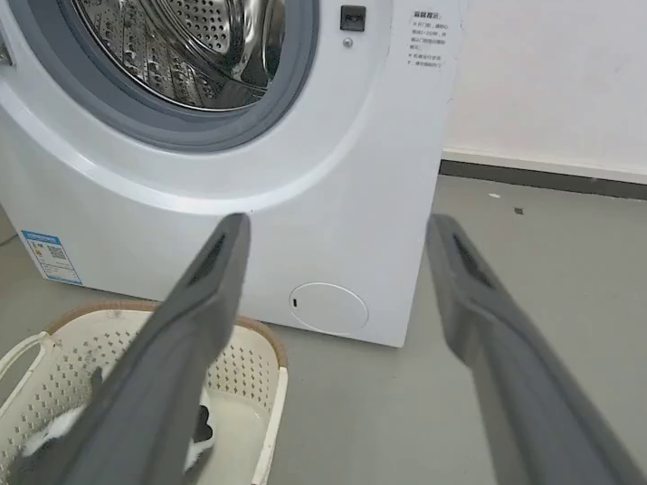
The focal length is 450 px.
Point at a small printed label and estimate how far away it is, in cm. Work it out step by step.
Location: (429, 30)
Edges: (425, 68), (431, 10)
Apparent size = sqrt((431 - 425)^2 + (68 - 10)^2) = 58 px
Physical size: about 4.7 cm
Depth = focal length * physical size / apparent size = 450 * 4.7 / 58 = 36.5 cm
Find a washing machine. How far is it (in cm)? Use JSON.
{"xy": [184, 36], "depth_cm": 84.1}
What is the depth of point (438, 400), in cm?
62.3
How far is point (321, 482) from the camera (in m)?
0.539
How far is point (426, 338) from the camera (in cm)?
70.4
